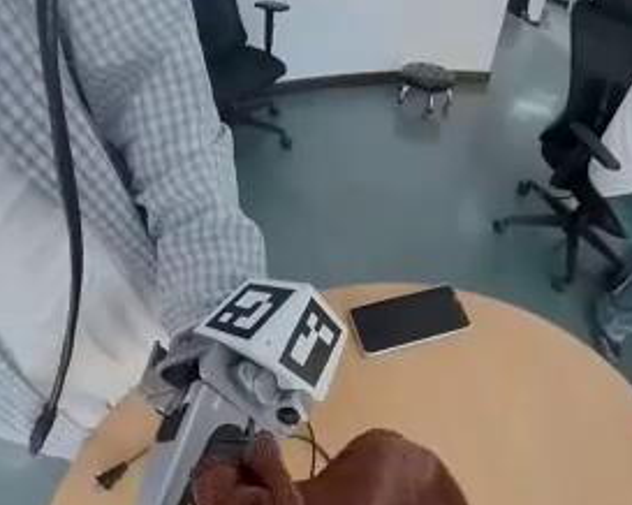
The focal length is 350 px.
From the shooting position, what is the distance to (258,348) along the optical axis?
18.8cm

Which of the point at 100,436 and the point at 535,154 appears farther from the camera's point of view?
the point at 535,154

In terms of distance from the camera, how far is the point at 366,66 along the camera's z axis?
226.6 cm

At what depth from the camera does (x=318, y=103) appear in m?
2.177

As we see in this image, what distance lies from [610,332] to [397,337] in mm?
1388

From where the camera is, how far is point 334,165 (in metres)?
1.800

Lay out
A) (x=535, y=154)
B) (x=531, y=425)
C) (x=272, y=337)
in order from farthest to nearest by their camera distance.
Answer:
(x=535, y=154), (x=531, y=425), (x=272, y=337)

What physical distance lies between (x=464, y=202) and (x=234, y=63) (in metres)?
1.204

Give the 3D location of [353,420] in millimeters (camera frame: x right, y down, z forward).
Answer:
(49, 203, 394)

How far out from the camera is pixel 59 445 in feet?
1.130

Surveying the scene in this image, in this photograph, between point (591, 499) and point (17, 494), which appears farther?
point (17, 494)

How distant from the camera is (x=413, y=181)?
68.87 inches

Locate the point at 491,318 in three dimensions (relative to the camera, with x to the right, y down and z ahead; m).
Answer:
(0.262, 0.087, 0.490)

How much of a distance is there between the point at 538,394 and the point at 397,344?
0.706ft

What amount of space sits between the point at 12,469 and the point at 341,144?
6.942 ft

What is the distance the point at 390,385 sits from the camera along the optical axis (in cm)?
42.3

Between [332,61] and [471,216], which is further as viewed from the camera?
[332,61]

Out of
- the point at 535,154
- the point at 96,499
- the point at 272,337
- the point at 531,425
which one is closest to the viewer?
the point at 272,337

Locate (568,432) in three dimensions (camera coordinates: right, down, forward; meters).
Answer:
(0.353, 0.219, 0.382)

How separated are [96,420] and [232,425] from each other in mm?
328

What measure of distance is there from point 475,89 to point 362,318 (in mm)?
2576

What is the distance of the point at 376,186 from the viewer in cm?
171.4

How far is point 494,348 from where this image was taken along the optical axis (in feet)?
1.508
